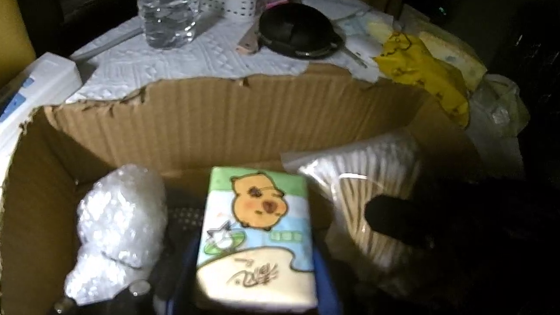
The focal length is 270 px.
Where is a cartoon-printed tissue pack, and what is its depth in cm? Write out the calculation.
Position in the image: (259, 235)
Endpoints: (200, 236), (312, 244)
Size in the image = √((312 − 200)² + (244 − 236)²) = 112 px
Actual size ≈ 4.5 cm
Depth = focal length × actual size / size in the image = 270 × 4.5 / 112 = 10.8 cm
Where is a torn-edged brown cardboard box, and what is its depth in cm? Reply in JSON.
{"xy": [235, 117], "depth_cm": 14.8}
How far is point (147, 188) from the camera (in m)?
0.100
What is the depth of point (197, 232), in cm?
10.9
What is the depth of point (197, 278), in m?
0.093
